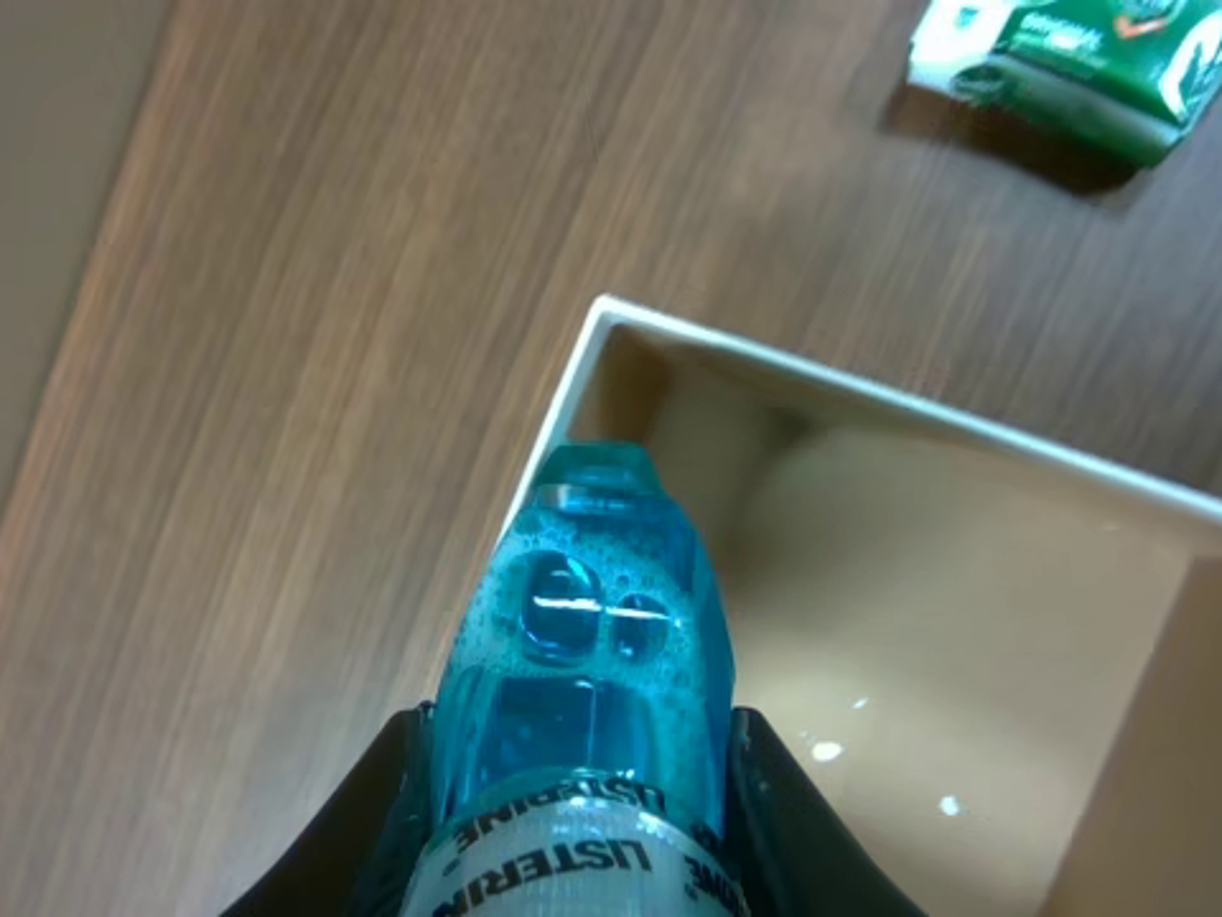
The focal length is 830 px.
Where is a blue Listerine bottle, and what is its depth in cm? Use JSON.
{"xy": [579, 729], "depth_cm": 8.3}
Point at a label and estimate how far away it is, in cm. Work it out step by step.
Pixel: (579, 857)
Opposite edges: (421, 855), (711, 855)
Span in pixels = 711 - 421 = 290 px
True span ~ 2.6 cm
Depth = focal length * true span / span in pixels = 830 * 2.6 / 290 = 7.4 cm
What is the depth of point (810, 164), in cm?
29.8
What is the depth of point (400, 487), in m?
0.342
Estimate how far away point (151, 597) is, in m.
0.379
